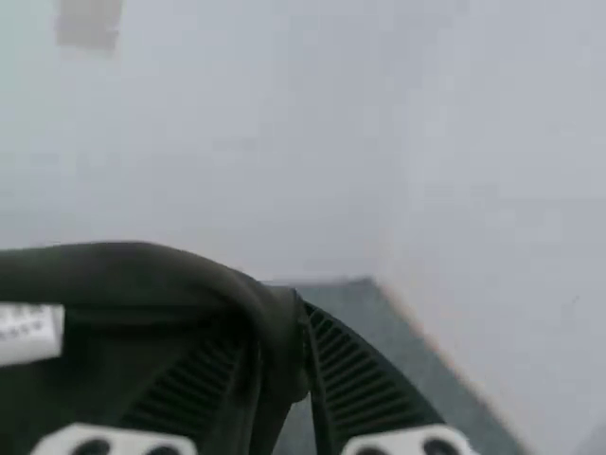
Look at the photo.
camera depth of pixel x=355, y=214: 72 cm
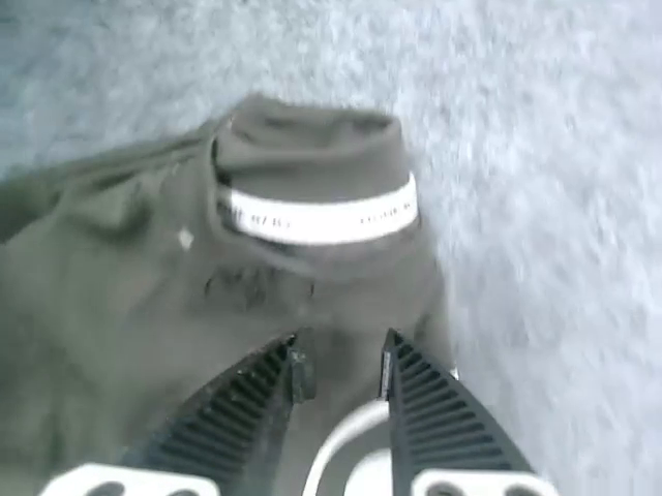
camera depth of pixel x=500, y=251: 19 cm
